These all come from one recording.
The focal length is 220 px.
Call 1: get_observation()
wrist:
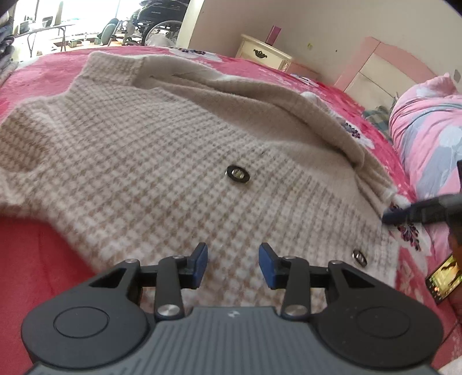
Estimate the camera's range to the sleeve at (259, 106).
36.1 centimeters.
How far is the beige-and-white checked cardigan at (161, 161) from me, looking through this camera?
20.8 centimeters.
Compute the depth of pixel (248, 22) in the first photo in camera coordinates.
132.6 centimeters.
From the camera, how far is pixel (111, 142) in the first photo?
19.7 centimeters.
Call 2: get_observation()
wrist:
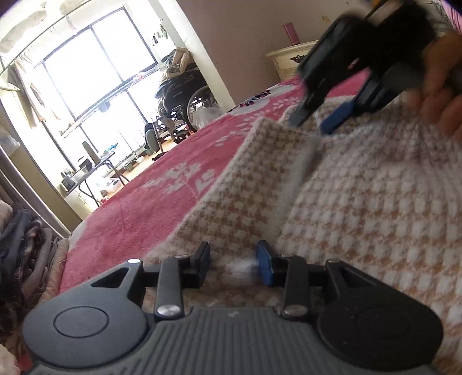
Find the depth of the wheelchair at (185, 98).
175.3 centimeters.
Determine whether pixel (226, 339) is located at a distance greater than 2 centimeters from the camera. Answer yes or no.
Yes.
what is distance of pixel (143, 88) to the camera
255.2 centimeters.
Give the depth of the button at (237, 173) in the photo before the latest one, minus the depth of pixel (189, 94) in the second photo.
-151.0 centimeters.
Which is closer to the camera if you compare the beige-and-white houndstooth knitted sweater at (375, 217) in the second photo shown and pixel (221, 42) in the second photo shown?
The beige-and-white houndstooth knitted sweater at (375, 217) in the second photo shown.
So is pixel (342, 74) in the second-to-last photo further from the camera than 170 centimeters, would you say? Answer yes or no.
No.
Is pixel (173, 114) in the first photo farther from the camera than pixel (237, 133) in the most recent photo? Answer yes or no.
No.
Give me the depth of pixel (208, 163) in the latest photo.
32.1 centimeters.
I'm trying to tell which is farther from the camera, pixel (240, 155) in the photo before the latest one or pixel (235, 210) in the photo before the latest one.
Pixel (240, 155) in the photo before the latest one.
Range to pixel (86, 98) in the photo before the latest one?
22.4 centimeters.
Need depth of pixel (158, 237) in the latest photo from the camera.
24.1 centimeters.
